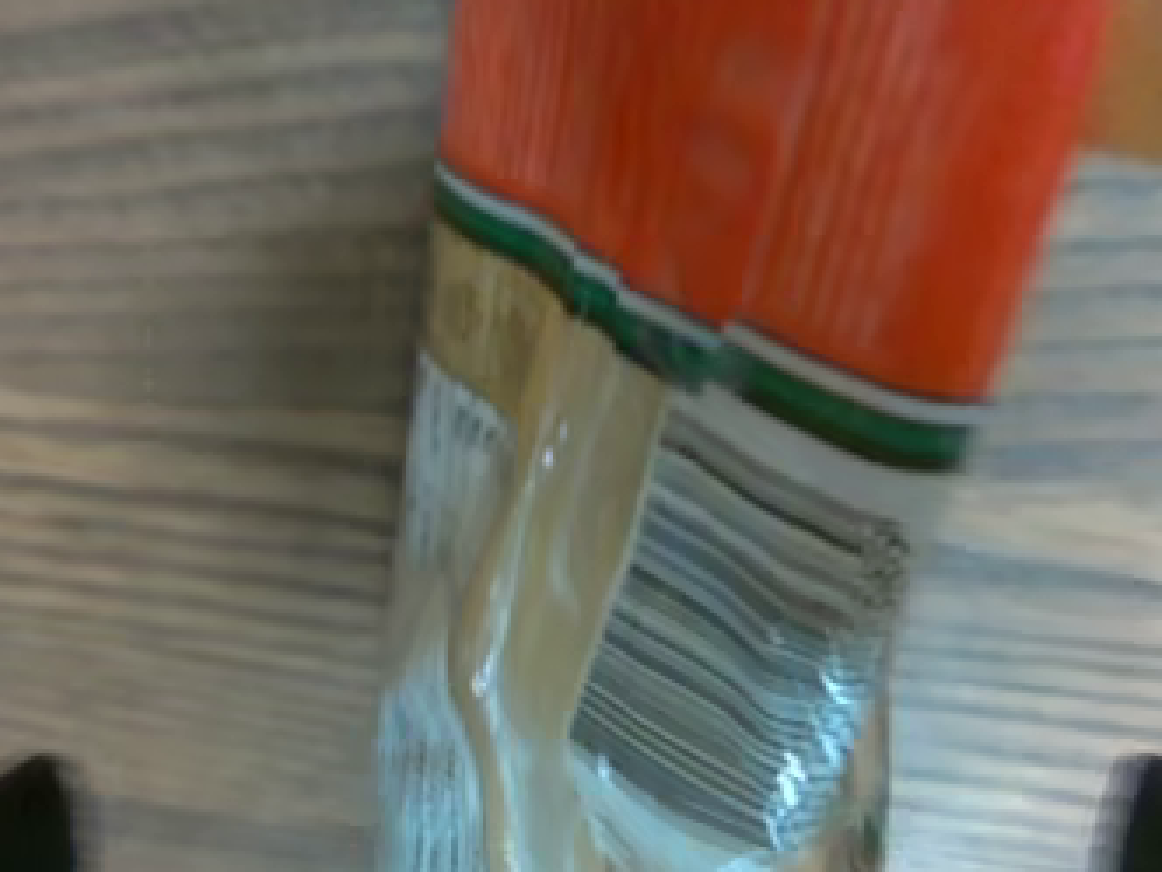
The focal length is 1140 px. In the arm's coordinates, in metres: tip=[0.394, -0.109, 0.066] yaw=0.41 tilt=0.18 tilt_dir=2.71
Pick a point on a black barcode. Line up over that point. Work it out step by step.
Black barcode: pixel (750, 625)
Spot straight below the gripper: (616, 598)
Error right in the picture ≈ 0.016 m
Error up in the picture ≈ -0.003 m
Picture right, in the arm's axes = (cos(yaw), sin(yaw)) = (cos(0.41), sin(0.41)) = (0.917, 0.399)
Picture up, in the arm's axes = (-sin(yaw), cos(yaw)) = (-0.399, 0.917)
Move = error right × picture right + error up × picture up = 0.016 × (0.917, 0.399) + (-0.003) × (-0.399, 0.917) = (0.016, 0.004) m
Target = tip + move = (0.394, -0.109) + (0.016, 0.004) = (0.410, -0.105) m
Length of the move = √(0.016² + 0.004²) = 0.016 m
Lined up before moving (within 0.02 m)? 0.016 < 0.02, so yes
